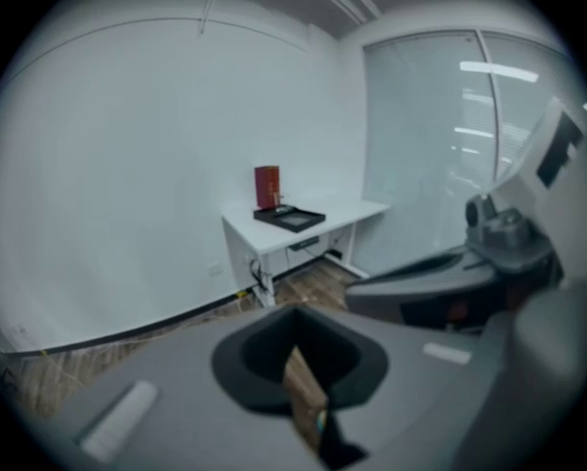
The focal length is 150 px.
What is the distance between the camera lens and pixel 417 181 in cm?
89.1

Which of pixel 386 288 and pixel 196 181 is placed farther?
pixel 196 181

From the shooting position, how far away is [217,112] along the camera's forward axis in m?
0.630

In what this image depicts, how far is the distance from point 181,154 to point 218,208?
38.5 cm

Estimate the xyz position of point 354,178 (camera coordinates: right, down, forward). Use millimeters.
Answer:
(604, -560, 1311)

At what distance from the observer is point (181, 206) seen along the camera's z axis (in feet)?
2.314

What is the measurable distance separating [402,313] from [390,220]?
1.380 metres

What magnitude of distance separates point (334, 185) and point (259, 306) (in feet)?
4.390

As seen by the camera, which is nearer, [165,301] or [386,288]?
[386,288]

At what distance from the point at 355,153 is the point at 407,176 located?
529 mm

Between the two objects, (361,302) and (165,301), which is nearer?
(361,302)

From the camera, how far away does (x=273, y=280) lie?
1.357m

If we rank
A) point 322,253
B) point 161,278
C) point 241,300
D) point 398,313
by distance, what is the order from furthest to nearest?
point 322,253 > point 241,300 > point 161,278 > point 398,313

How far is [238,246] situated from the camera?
101.7cm

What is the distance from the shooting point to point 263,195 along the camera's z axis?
2.890 feet

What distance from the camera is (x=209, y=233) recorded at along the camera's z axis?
85.6 centimetres

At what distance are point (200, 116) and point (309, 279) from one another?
1.535m

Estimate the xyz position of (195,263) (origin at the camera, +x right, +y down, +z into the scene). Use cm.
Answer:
(-65.3, 19.0, 85.6)

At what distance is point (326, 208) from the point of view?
93.5 centimetres

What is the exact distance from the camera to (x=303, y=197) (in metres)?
1.237

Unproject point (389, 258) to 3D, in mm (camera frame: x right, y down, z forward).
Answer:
(928, 228, 1252)

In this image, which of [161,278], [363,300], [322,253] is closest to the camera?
[363,300]

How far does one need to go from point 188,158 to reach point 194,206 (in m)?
0.278
